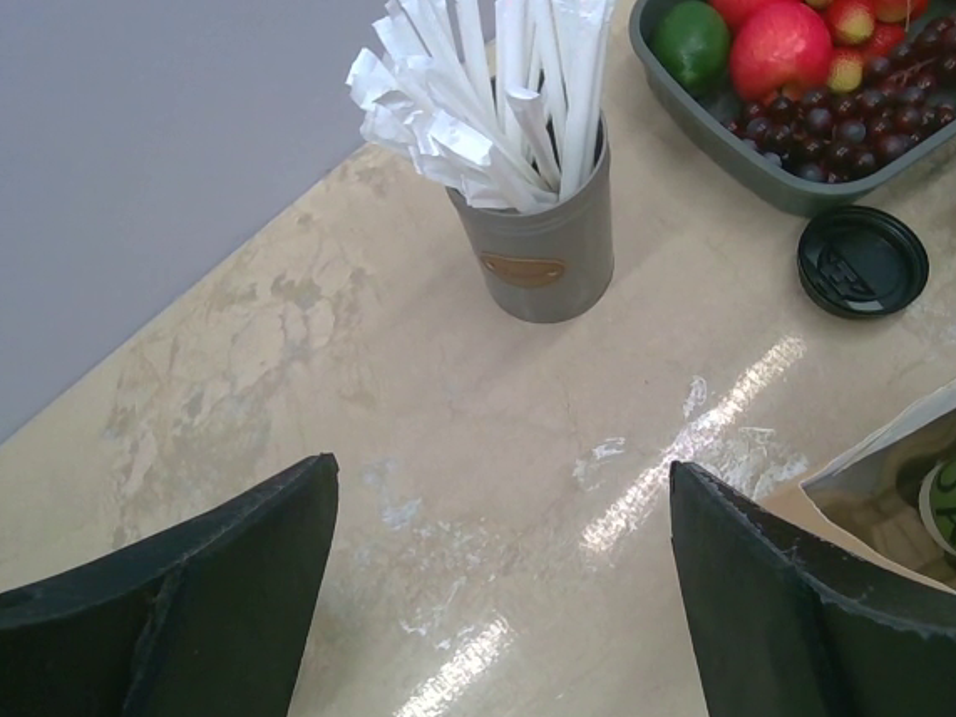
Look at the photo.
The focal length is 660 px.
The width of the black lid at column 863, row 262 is 0.091 metres.
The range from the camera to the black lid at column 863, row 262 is 0.489 metres.
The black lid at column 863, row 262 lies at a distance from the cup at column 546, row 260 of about 0.249 metres.
